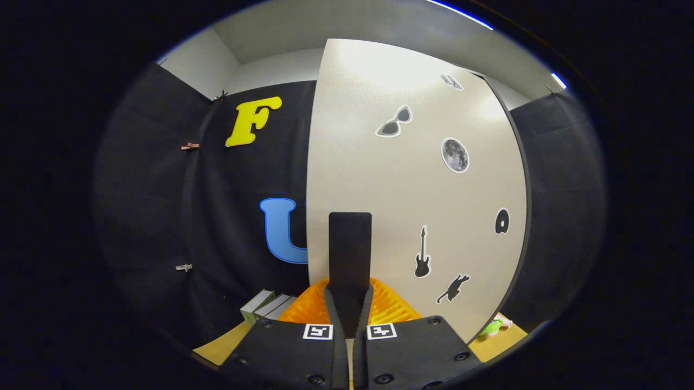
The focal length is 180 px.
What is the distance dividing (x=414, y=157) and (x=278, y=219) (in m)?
0.57

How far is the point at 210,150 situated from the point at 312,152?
0.79m

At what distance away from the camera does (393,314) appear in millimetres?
78

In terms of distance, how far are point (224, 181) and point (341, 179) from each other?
69.1 centimetres

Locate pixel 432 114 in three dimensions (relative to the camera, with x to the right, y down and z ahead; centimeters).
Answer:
(9.5, -10.9, 15.8)

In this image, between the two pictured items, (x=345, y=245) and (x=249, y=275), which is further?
(x=249, y=275)

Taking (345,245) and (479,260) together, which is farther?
(479,260)

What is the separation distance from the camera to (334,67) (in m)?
0.16

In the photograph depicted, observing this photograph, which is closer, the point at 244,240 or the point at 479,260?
the point at 479,260

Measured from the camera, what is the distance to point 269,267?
58.8cm

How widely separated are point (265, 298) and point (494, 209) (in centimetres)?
52.1

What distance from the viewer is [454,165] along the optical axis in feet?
0.50

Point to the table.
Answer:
(219,350)

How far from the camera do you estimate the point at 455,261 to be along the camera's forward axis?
14.5 centimetres

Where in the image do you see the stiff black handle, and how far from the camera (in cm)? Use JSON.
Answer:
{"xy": [349, 244], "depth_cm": 11.5}

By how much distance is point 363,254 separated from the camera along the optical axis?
11.4 cm

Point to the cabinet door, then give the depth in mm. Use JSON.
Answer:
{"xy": [412, 179], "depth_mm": 151}

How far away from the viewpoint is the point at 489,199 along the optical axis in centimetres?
15.1

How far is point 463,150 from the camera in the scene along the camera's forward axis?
15.5 centimetres

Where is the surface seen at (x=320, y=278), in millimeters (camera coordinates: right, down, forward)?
(-24, 79, 138)
